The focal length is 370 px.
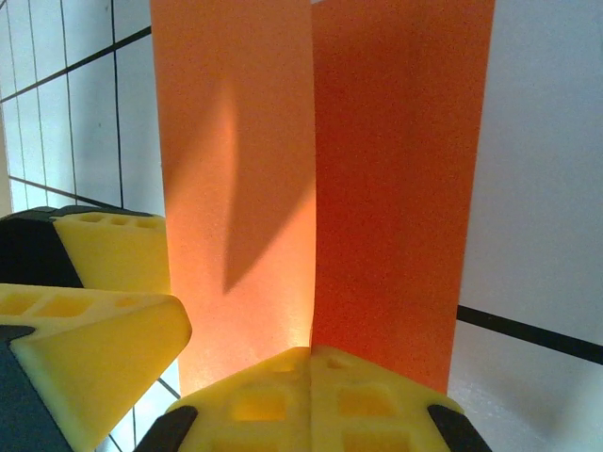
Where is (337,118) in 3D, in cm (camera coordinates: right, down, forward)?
(1.1, -3.4, 11.4)

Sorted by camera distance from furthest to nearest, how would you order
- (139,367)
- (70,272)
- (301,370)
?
(70,272) → (139,367) → (301,370)

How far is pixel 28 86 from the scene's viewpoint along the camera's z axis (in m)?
0.382

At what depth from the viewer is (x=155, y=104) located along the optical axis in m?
0.193

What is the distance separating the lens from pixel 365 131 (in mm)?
108

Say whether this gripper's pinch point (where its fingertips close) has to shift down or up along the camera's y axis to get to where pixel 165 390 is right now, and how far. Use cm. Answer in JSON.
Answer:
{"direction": "down", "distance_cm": 6.4}

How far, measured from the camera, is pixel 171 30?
108 millimetres

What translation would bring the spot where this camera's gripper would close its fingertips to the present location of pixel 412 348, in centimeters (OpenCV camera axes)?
(2.9, -0.1, 1.2)

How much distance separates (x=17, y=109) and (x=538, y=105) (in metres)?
0.532

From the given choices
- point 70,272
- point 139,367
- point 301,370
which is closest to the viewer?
point 301,370

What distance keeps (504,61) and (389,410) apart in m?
0.077

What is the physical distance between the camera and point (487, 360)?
91 millimetres

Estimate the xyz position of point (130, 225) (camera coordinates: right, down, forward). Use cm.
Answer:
(-7.2, -0.2, 15.6)

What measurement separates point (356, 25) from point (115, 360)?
0.362 feet

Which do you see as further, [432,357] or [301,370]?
[432,357]

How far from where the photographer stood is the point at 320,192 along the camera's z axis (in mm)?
122

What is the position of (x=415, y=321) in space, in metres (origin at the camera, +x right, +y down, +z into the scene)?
(0.032, 0.025, 0.103)

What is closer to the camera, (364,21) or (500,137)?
(500,137)

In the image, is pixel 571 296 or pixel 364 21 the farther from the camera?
pixel 364 21

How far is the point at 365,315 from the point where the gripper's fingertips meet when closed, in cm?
2.9

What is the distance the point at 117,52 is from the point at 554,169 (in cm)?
23.6

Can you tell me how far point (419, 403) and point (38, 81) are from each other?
43.4 centimetres

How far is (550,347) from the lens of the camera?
0.265ft

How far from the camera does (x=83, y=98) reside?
0.888 feet

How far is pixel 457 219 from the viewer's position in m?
0.092

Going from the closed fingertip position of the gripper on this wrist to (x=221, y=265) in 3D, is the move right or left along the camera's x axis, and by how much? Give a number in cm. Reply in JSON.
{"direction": "left", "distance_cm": 2.7}

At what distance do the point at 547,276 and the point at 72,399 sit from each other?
110 mm
